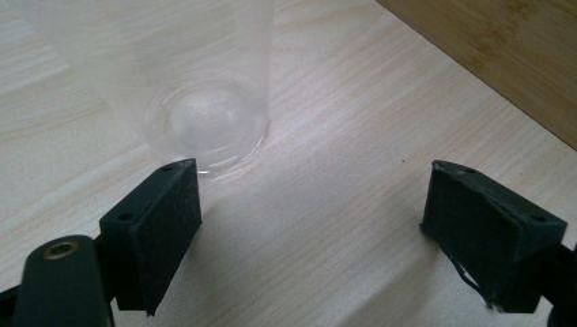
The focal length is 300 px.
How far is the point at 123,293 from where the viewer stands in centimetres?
6.1

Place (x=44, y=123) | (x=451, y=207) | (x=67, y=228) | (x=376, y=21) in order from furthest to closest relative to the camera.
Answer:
(x=376, y=21) → (x=44, y=123) → (x=67, y=228) → (x=451, y=207)

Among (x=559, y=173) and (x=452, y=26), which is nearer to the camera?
(x=559, y=173)

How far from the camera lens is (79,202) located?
4.19 inches

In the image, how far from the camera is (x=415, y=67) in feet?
0.448

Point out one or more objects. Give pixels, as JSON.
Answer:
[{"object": "cup", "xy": [204, 116]}]

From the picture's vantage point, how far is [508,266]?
0.060 meters

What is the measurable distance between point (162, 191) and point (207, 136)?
1.70 inches

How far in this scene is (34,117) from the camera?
12.5 cm

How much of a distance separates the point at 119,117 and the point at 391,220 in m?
0.116

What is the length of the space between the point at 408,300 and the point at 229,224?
0.062 meters

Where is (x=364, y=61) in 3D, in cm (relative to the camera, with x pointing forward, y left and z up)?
(13.8, -3.5, 4.8)

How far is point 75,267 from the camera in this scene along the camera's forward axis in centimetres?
5.3

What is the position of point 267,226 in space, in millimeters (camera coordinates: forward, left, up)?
(102, 7, -22)

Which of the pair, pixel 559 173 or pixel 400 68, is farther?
pixel 400 68

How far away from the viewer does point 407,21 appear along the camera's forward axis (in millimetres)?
149

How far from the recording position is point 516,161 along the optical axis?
4.44 inches

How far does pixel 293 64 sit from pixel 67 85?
0.340 feet
